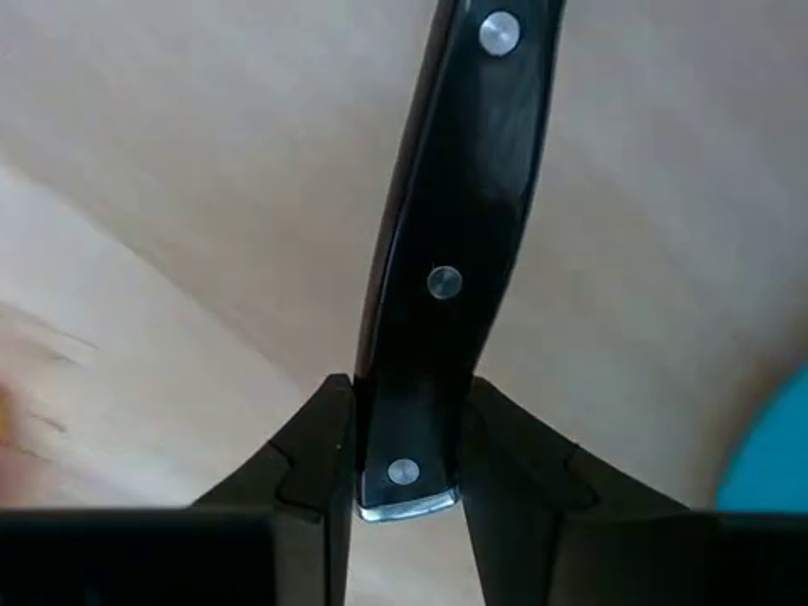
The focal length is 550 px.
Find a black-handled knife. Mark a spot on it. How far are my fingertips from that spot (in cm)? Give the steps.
Where the fingertips would meet: pixel (408, 399), depth: about 10.9 cm
Black-handled knife: pixel (460, 201), depth: about 8.1 cm
Ahead = object depth - fingertip depth = 8.1 - 10.9 = -2.8 cm
Right of the fingertips: about 0.5 cm
Down from the fingertips: about -3.4 cm
Straight-line distance = sqrt(ahead^2 + right^2 + down^2) = sqrt((-2.8)^2 + 0.5^2 + (-3.4)^2) = 4.4 cm
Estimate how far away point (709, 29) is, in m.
0.116
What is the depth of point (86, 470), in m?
0.208
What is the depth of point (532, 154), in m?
0.079
